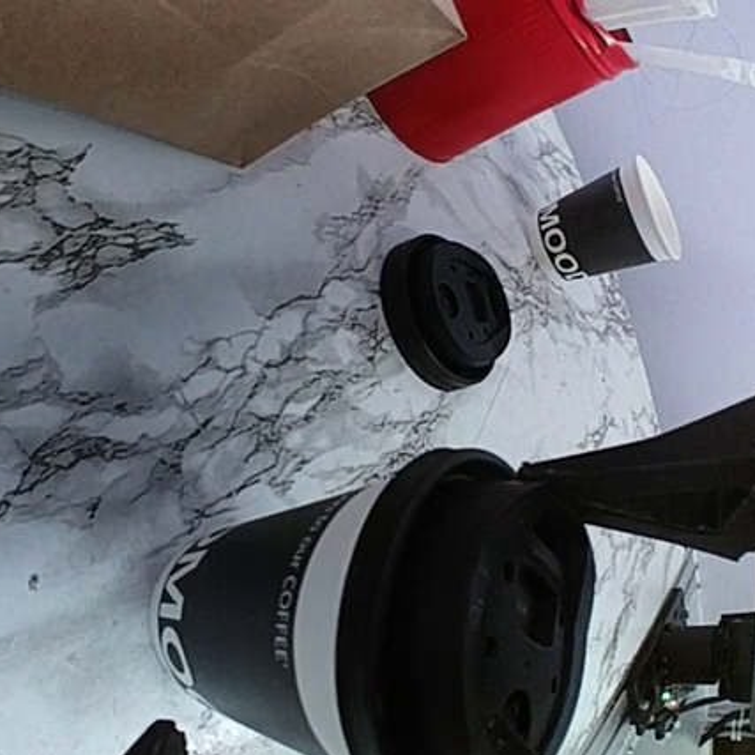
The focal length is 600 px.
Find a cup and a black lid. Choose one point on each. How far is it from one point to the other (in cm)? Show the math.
Cup: pixel (616, 225), depth ≈ 38.8 cm
Black lid: pixel (442, 292), depth ≈ 30.9 cm
Gap across the image ≈ 17.3 cm
Depth gap = 38.8 − 30.9 = 7.9 cm
Distance = √(gap across the image² + depth gap²) = √(17.3² + 7.9²) = 19.0 cm
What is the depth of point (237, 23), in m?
0.158
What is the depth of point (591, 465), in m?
0.125
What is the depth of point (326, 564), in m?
0.122
